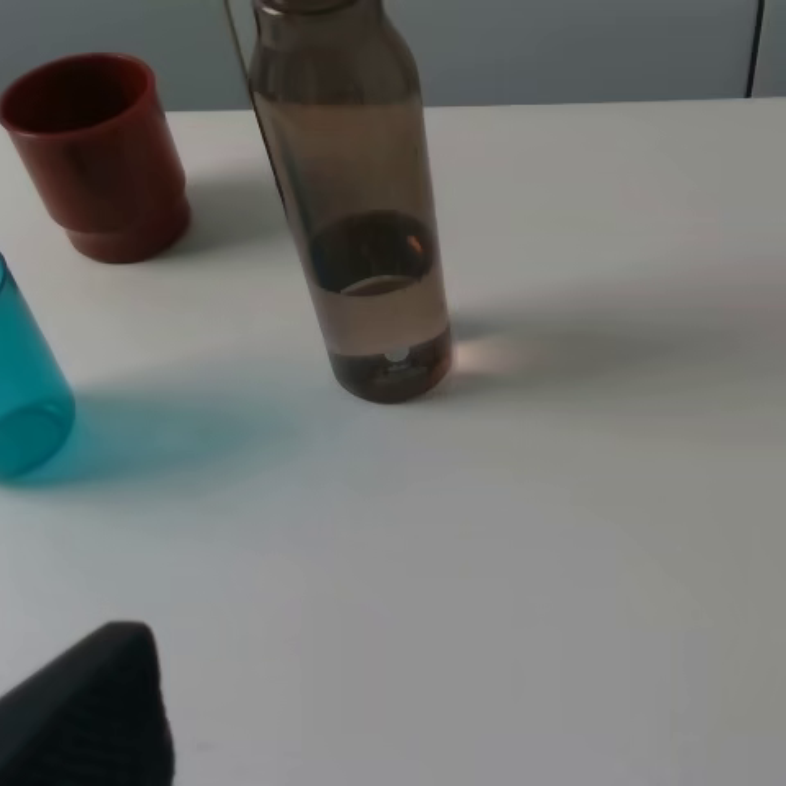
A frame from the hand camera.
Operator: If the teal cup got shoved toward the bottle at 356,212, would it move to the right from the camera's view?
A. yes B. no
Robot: A. yes
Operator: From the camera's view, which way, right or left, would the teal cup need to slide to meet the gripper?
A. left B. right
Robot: B. right
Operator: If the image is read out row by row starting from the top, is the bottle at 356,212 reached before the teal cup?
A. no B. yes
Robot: B. yes
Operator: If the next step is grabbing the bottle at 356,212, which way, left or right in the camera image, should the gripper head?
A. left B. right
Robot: A. left
